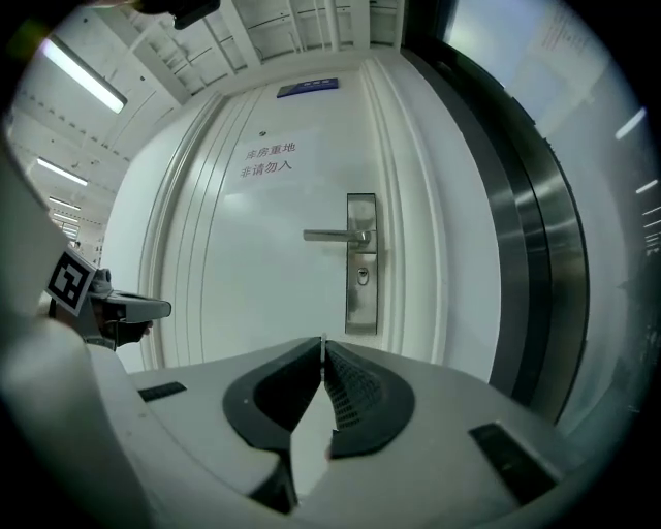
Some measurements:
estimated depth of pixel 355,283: 0.345m
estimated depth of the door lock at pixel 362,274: 0.346m
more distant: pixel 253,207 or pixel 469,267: Pixel 253,207
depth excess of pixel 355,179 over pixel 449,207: 0.076m
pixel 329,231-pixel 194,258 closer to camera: Pixel 329,231
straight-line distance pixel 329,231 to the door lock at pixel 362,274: 0.121m
